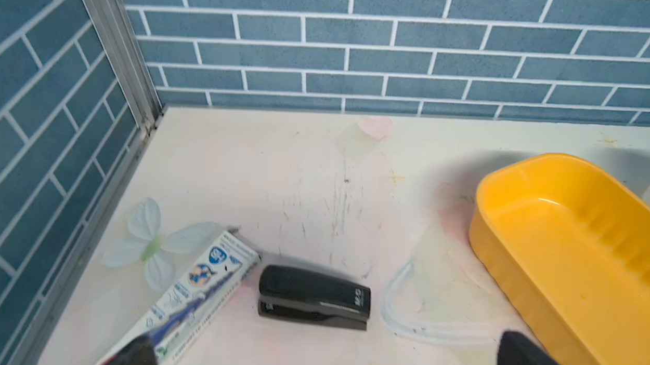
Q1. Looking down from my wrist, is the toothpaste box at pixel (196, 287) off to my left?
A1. yes

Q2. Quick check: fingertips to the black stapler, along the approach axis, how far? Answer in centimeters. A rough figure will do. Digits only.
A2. 15

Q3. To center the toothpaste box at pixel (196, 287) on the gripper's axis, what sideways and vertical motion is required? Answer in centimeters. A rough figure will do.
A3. 12 left and 18 down

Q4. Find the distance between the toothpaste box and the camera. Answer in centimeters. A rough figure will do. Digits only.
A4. 33

